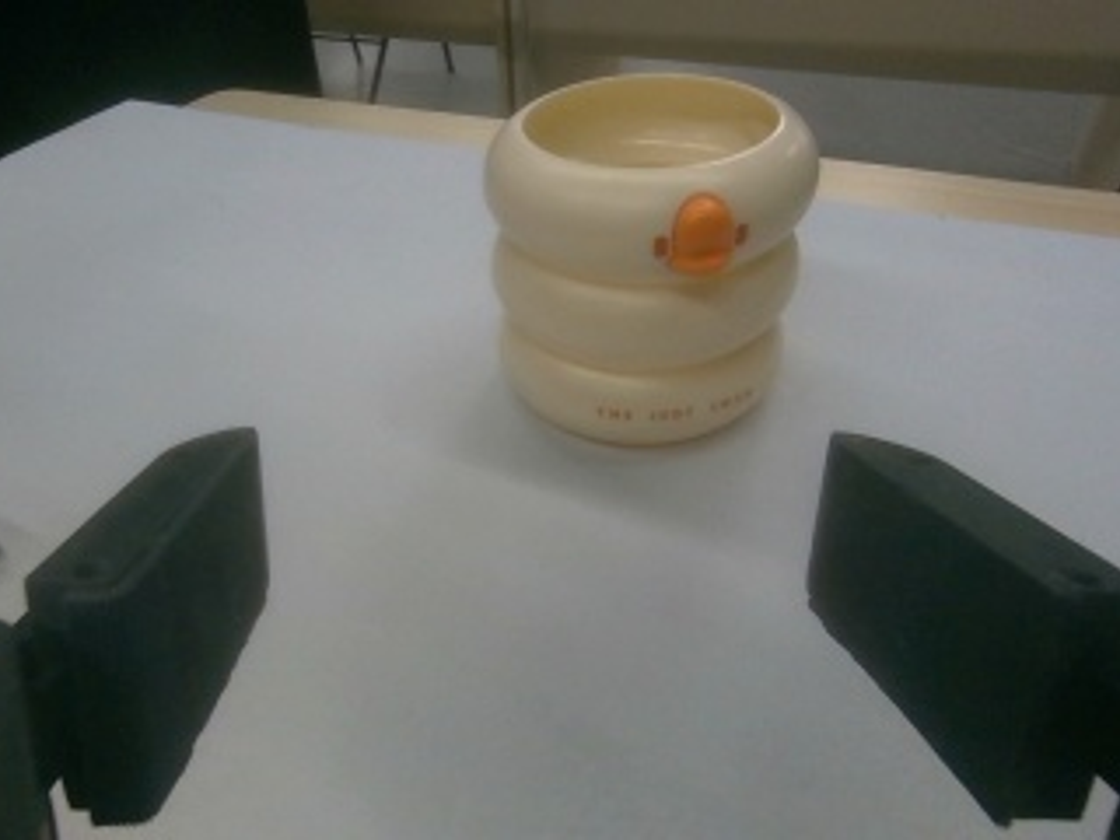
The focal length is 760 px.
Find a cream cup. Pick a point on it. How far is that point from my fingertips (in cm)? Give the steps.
Where the fingertips would meet: at (528, 464), depth ≈ 11.2 cm
Cream cup: at (652, 169), depth ≈ 21.1 cm
Forward = object depth - fingertip depth = 21.1 - 11.2 = 9.9 cm
Right of the fingertips ≈ 4.2 cm
Down from the fingertips ≈ -7.6 cm
Distance = √(forward² + right² + down²) = √(9.9² + 4.2² + (-7.6)²) = 13.2 cm
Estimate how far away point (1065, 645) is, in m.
0.064
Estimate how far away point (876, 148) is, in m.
1.912
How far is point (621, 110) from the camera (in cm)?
27.1
